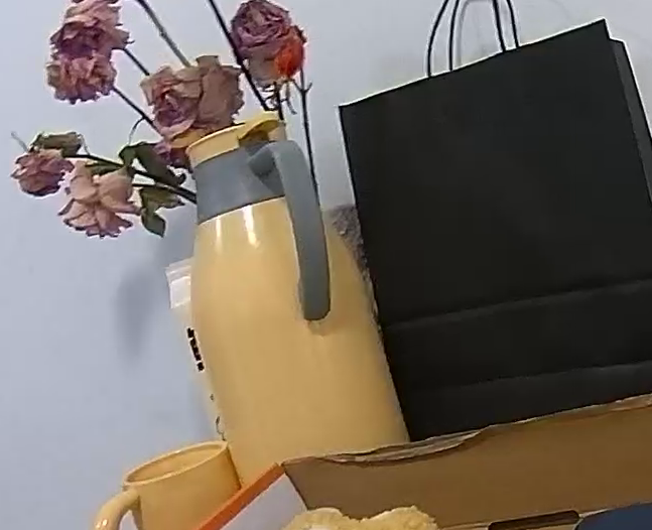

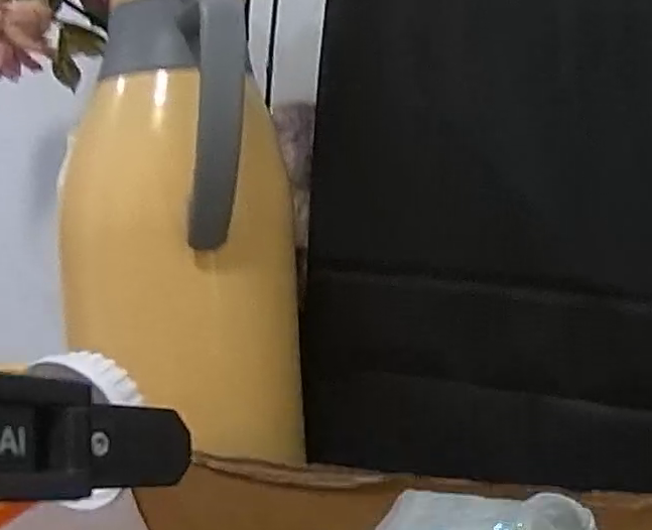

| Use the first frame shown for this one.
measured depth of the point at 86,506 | 109 cm |
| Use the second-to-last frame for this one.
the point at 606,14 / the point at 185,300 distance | 46 cm |
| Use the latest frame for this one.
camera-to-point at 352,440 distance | 49 cm |
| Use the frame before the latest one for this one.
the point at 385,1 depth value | 73 cm |
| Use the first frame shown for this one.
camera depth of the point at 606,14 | 62 cm |
